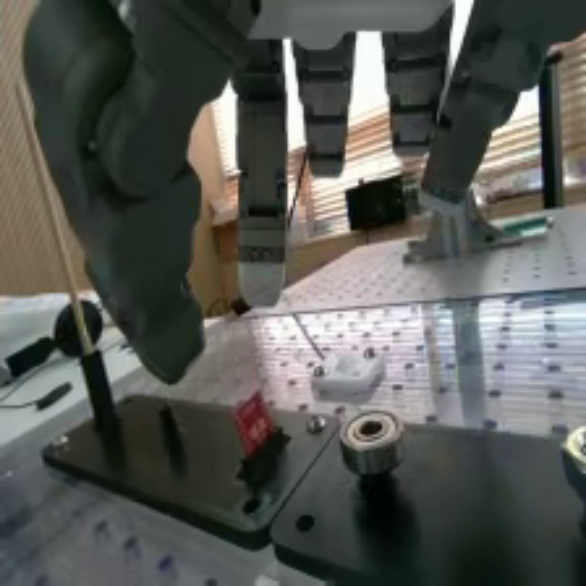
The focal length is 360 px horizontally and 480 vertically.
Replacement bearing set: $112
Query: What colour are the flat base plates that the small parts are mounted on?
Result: The base plates are black.
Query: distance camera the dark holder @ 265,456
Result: 163 mm
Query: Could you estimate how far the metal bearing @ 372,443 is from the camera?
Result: 125 mm
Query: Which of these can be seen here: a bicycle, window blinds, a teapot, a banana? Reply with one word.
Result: Blinds
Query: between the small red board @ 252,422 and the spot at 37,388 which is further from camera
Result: the spot at 37,388
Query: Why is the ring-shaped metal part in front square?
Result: It's round, not square.
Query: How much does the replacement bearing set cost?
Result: It costs $112.
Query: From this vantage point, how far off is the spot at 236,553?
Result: 133 mm
